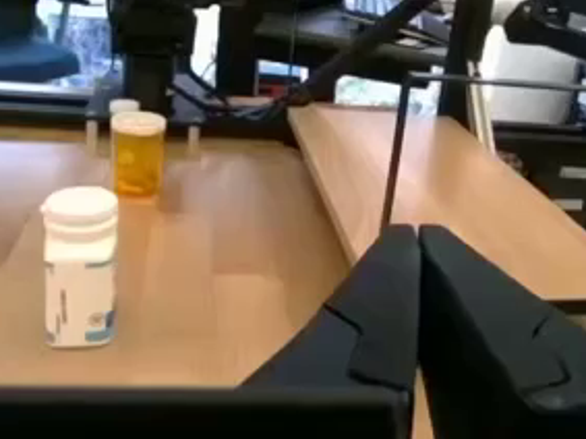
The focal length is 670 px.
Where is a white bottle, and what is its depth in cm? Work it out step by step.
Position in the image: (81, 210)
Edge pixels: (79, 187), (79, 346)
Size in the image = 346 − 187 = 159 px
Actual size ≈ 9.1 cm
Distance = focal length × actual size / size in the image = 670 × 9.1 / 159 = 38.3 cm
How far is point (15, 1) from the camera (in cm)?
282.6
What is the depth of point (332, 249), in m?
0.544
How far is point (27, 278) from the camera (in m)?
0.446
